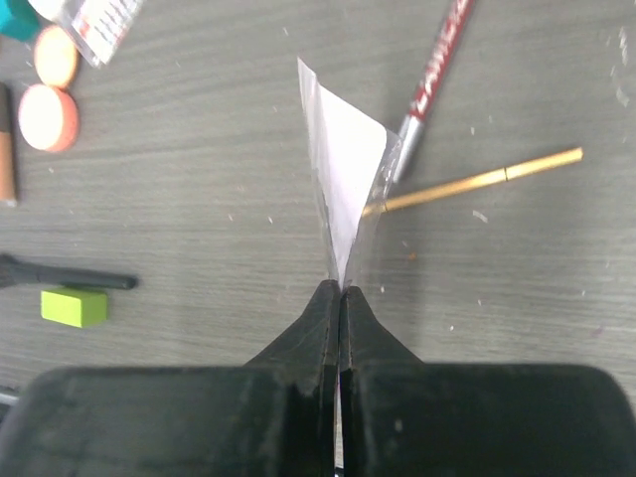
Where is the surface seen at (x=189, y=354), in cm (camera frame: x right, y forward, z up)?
(-10.2, 35.1, -9.3)

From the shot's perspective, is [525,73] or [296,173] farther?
[296,173]

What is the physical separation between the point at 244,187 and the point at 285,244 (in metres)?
0.05

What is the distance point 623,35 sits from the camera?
0.700 ft

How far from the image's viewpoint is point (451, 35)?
0.798 feet

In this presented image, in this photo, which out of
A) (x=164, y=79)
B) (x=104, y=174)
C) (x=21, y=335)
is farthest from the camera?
(x=21, y=335)

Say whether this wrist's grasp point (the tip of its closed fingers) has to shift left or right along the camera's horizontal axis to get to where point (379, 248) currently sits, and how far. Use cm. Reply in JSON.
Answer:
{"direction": "right", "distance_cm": 3.2}

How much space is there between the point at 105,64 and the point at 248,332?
0.26 meters

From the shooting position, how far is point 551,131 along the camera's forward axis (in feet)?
0.76

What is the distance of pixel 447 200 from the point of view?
25.7 centimetres

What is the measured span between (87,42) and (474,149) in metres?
0.34

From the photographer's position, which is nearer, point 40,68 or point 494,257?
point 494,257

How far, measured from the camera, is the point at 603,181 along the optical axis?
0.22 metres

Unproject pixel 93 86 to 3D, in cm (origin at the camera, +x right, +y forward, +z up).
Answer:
(-19.1, 38.2, 13.0)

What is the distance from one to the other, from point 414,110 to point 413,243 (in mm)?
81

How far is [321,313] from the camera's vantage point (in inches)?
4.40

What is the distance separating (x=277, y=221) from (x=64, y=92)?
0.24m

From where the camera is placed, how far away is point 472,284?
25.2 cm

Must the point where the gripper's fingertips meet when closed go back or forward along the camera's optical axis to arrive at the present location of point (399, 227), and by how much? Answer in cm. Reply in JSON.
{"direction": "forward", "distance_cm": 12.1}

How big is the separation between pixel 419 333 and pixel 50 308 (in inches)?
12.38

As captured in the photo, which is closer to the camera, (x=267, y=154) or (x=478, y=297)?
(x=478, y=297)

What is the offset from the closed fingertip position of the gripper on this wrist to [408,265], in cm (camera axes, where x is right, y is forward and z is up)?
(5.0, 12.0, 0.3)

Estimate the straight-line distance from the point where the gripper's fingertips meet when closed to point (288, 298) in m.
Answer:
0.16

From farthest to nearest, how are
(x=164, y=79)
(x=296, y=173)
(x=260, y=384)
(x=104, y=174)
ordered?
(x=104, y=174), (x=164, y=79), (x=296, y=173), (x=260, y=384)

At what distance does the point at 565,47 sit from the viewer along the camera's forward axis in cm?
22.5

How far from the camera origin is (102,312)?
1.259 ft

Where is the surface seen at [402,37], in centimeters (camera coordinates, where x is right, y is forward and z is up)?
(5.3, 26.4, 12.5)
